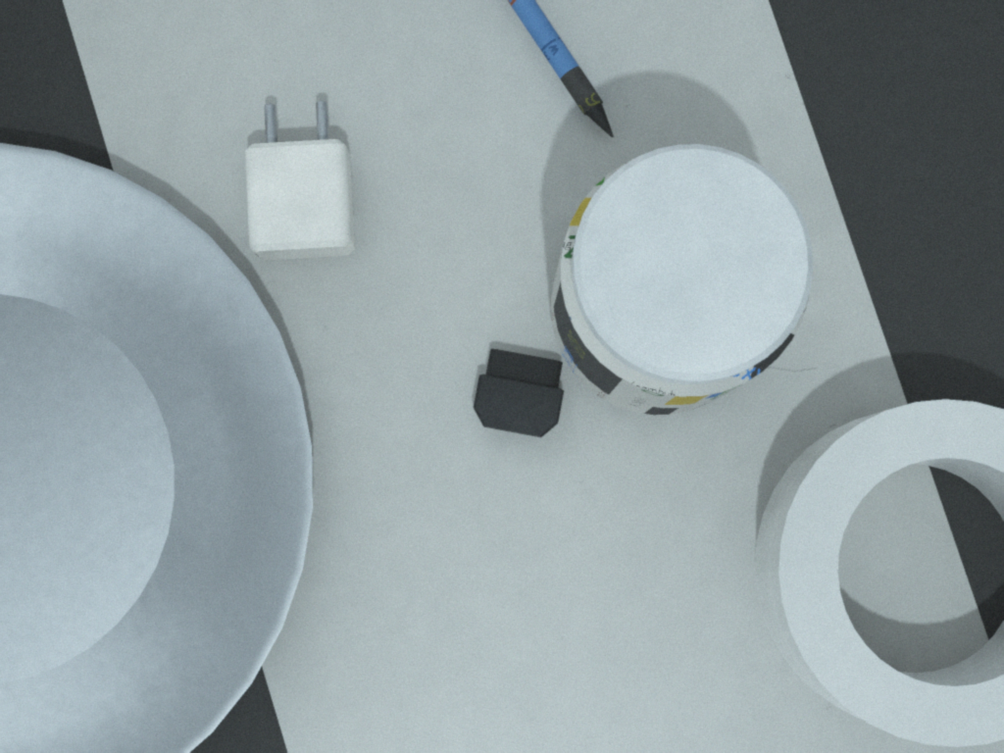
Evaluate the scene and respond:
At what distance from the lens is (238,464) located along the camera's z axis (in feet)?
1.828

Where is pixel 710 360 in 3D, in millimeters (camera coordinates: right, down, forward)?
(63, -5, 468)

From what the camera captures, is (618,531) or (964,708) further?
(618,531)

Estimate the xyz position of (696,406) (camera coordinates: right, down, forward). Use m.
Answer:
(0.068, 0.010, 0.544)

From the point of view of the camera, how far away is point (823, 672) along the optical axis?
51.6 centimetres

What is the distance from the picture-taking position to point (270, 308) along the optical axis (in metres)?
0.575

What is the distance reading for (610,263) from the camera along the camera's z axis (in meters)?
0.470

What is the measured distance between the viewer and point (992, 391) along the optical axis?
0.575 m

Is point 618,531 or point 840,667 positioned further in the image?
point 618,531

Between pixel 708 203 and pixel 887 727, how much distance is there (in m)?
0.186

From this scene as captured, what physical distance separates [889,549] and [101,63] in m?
0.345

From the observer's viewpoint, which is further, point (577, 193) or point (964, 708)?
point (577, 193)

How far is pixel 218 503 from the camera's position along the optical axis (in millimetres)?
559

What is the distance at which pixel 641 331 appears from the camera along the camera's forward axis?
468 millimetres

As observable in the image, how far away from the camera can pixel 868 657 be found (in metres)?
0.517

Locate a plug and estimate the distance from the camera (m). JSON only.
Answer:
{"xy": [520, 393], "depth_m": 0.561}

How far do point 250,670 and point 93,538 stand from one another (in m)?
0.078

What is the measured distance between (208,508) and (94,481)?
44 mm
